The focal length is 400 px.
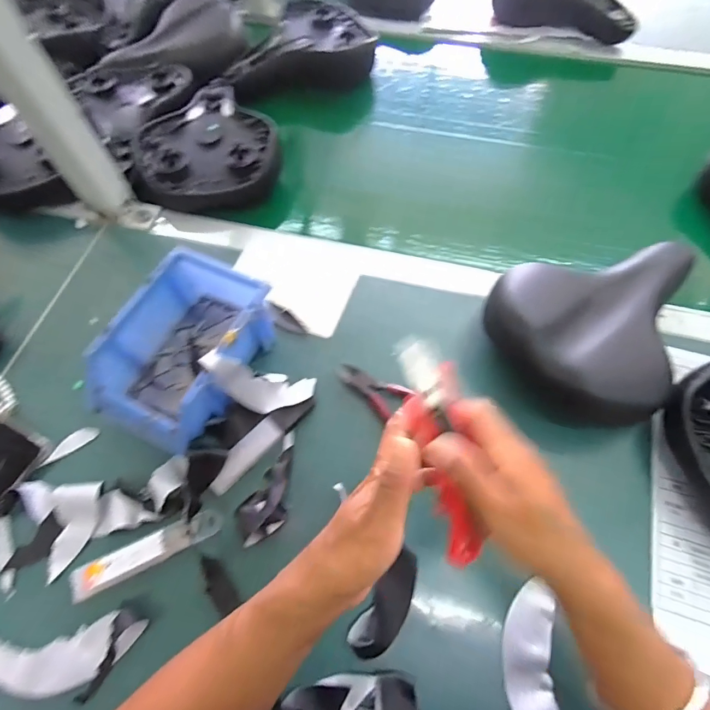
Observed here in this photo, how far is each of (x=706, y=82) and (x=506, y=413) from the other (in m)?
0.991

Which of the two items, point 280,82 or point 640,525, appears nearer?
point 640,525

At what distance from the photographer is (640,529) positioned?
36.8 cm

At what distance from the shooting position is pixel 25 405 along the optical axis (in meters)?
0.447

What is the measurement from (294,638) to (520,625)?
195 mm

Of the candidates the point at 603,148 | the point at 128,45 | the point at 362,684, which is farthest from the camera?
the point at 603,148

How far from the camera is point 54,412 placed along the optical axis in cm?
46.7

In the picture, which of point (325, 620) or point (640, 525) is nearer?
point (325, 620)

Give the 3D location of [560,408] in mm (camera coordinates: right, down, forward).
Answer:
(193, 50, 380)

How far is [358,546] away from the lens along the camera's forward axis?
0.227m

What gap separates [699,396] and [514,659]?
0.923 feet

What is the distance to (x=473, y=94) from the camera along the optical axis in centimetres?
67.4

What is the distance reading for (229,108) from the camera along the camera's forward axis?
1.932ft

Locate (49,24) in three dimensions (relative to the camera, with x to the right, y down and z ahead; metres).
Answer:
(-0.581, -0.628, 0.770)

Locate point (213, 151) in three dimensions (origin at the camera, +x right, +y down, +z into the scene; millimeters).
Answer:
(-194, -280, 556)

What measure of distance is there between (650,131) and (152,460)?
4.163 feet

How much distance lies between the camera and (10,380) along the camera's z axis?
0.448m

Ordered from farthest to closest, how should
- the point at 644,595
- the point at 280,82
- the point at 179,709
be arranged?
the point at 280,82 → the point at 644,595 → the point at 179,709

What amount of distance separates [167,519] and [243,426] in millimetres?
106

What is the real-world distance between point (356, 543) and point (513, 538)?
9.1cm

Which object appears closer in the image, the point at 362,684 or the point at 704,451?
the point at 362,684

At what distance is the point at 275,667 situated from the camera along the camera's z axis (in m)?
0.250

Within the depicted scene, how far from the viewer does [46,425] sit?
0.446m
